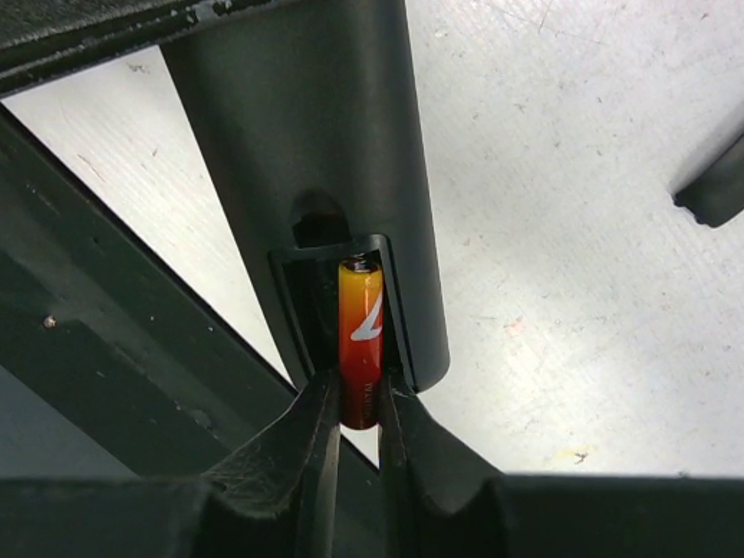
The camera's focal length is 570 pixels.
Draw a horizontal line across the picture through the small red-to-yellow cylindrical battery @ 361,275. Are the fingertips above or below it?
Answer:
below
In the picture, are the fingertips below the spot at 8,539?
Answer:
no
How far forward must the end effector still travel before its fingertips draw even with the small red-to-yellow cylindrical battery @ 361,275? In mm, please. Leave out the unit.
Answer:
5
